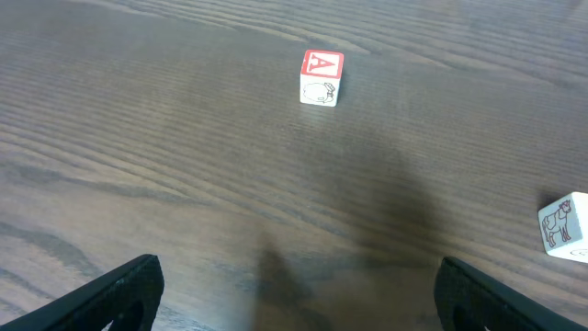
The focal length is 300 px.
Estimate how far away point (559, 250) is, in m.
0.175
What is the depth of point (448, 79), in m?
0.260
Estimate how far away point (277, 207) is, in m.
0.201
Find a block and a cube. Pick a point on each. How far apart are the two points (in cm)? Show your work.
Block: pixel (322, 72), depth ~ 22.4 cm
Cube: pixel (564, 215), depth ~ 17.3 cm
Difference in the image plane ~ 17.0 cm
Depth difference = 22.4 - 17.3 = 5.1 cm
Total distance = sqrt(difference in the image plane**2 + depth difference**2) = sqrt(17.0**2 + 5.1**2) = 17.7 cm
